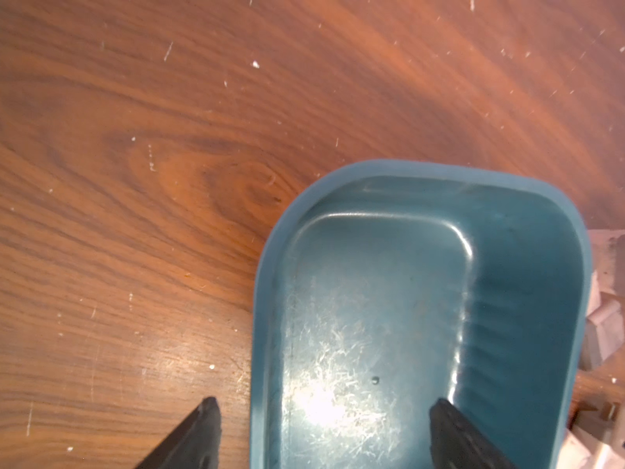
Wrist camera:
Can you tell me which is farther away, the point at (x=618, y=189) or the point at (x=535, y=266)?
the point at (x=618, y=189)

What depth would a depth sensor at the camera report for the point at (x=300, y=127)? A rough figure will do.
around 152 mm

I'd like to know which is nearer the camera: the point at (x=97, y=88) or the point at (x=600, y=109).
the point at (x=97, y=88)

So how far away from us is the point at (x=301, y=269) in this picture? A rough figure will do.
around 159 mm

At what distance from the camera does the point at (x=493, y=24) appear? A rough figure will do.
around 173 mm

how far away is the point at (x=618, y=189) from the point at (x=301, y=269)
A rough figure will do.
around 288 mm

